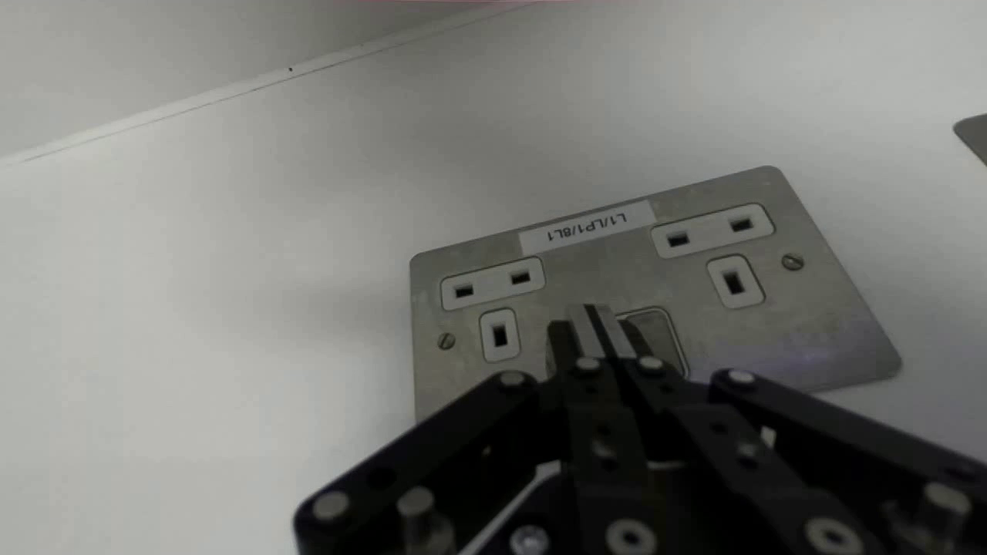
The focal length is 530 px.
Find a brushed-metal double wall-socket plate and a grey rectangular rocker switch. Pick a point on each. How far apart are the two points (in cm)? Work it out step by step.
Brushed-metal double wall-socket plate: at (602, 270), depth ≈ 19.0 cm
Grey rectangular rocker switch: at (660, 333), depth ≈ 17.2 cm
Difference in the image plane ≈ 2.5 cm
Depth difference = 19.0 - 17.2 = 1.8 cm
Straight-line distance = sqrt(difference in the image plane^2 + depth difference^2) = sqrt(2.5^2 + 1.8^2) = 3.1 cm
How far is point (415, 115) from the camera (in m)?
0.27
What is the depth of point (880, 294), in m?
0.16
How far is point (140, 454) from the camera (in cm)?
19.8
